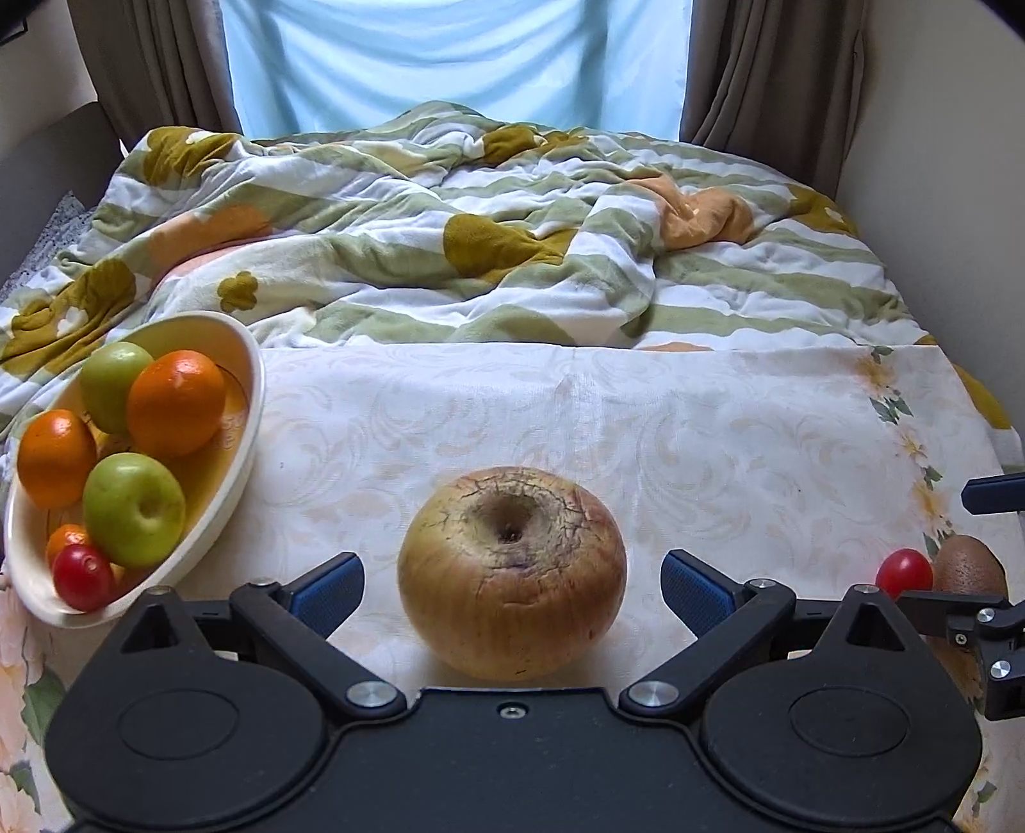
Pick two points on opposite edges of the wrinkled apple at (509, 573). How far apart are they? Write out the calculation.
True size ~ 6.7 cm
Endpoints: (398, 582), (627, 565)
Size in pixels = sqrt((627 - 398)**2 + (582 - 565)**2) = 230 px
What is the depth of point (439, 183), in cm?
76.6
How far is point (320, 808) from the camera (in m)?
0.039
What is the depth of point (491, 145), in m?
0.808
